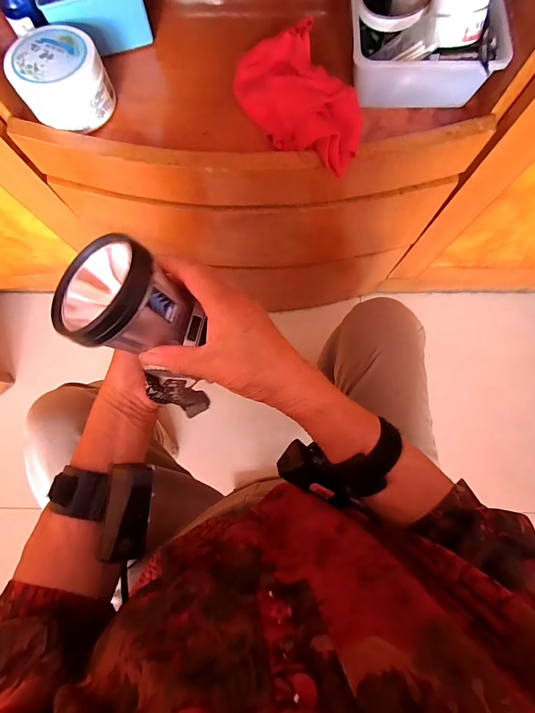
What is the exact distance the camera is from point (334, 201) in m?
0.455

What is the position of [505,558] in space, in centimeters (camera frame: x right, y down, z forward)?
(16.7, 14.2, 25.9)

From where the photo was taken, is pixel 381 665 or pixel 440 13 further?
pixel 440 13

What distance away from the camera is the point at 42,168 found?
0.443 metres

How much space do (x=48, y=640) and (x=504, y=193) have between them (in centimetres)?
67.6

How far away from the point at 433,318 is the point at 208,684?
42.20 inches

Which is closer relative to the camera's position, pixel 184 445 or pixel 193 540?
pixel 193 540

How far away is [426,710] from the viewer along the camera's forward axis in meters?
0.157

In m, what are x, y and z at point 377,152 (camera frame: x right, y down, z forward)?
(0.123, -0.228, 0.386)

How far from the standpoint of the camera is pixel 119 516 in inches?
10.92

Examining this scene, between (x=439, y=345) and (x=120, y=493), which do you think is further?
(x=439, y=345)

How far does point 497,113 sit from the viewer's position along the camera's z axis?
386mm

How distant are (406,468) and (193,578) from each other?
177 mm

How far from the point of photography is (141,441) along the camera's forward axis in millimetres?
334

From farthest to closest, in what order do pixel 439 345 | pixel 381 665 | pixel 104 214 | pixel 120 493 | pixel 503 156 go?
pixel 439 345
pixel 104 214
pixel 503 156
pixel 120 493
pixel 381 665

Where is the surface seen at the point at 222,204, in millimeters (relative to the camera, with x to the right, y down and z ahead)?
(-59, -198, 451)

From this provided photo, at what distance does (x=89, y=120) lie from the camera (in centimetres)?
38.9

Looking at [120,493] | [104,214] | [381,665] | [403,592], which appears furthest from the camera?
[104,214]

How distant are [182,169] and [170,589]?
0.403 meters

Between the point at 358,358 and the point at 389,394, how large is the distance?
2.22 inches

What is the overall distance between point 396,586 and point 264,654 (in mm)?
84

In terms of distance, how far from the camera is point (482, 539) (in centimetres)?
25.1

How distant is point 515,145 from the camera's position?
16.00 inches
